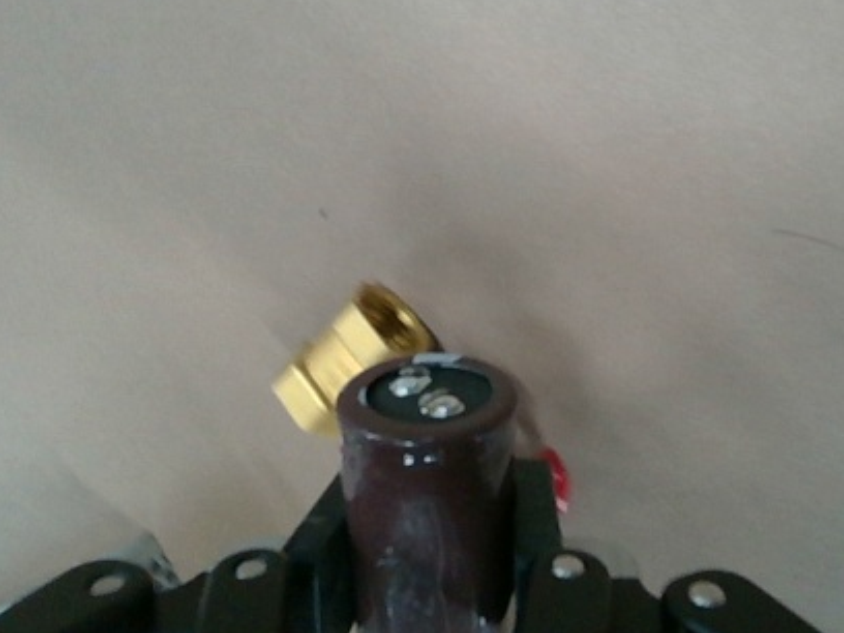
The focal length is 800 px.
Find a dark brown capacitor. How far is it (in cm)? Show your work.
Location: (427, 511)
Edge pixels: (350, 534), (511, 534)
Size in the image = 511 - 350 = 161 px
Physical size ≈ 2.7 cm
Distance from the camera = focal length * physical size / size in the image = 800 * 2.7 / 161 = 13.4 cm
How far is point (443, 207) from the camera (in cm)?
20.8
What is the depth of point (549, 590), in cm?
11.2
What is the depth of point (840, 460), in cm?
19.9
